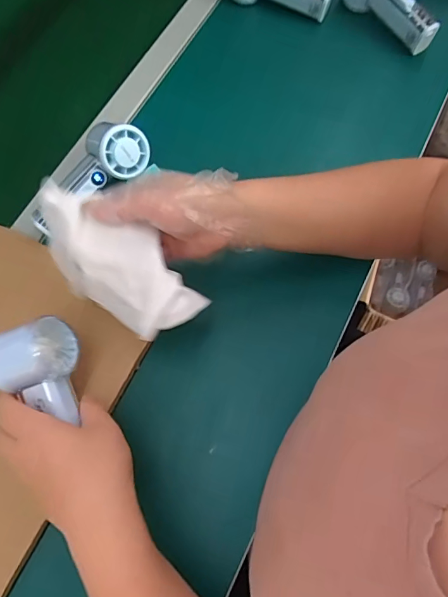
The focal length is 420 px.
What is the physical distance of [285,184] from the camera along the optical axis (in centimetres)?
37.4

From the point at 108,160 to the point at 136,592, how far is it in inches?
15.46

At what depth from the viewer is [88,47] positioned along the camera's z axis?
1.246m

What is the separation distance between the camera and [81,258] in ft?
1.156

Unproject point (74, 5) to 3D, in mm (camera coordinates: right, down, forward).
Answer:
(-404, -791, 1128)

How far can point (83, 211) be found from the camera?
0.343 metres

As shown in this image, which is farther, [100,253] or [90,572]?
[100,253]

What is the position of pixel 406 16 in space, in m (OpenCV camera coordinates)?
(0.242, -0.375, 0.560)

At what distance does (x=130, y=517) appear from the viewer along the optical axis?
31.4 cm

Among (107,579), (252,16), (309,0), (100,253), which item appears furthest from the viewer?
(252,16)

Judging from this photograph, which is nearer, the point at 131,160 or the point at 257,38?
the point at 131,160

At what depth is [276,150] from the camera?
3.184ft

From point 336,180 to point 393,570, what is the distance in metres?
0.307

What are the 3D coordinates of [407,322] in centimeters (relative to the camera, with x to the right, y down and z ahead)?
(12.7, 1.7, 29.4)

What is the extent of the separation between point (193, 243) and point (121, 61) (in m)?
1.178

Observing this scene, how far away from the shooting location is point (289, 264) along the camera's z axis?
18.11 inches

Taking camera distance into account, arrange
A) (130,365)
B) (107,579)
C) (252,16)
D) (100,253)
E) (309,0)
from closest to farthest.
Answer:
1. (107,579)
2. (100,253)
3. (130,365)
4. (309,0)
5. (252,16)

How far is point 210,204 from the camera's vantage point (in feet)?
1.109

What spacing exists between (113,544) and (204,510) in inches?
3.97

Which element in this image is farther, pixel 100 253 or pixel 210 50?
pixel 210 50

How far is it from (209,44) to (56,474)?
70.7 centimetres

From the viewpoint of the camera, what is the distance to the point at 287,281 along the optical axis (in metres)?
0.462

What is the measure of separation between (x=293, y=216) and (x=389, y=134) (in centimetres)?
62.4
